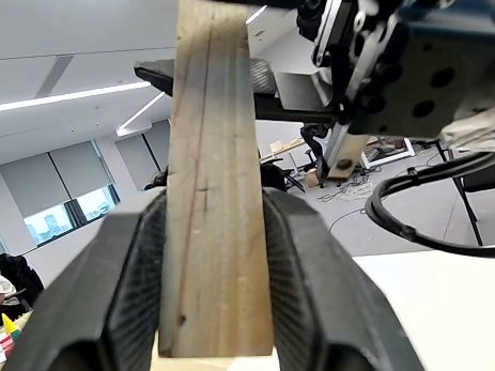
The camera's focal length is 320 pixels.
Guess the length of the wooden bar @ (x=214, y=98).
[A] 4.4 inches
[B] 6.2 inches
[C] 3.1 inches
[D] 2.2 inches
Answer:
[A]
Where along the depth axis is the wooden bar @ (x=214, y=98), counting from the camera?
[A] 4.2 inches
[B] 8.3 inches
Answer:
[A]
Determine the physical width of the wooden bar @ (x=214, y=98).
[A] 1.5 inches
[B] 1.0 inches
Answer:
[B]
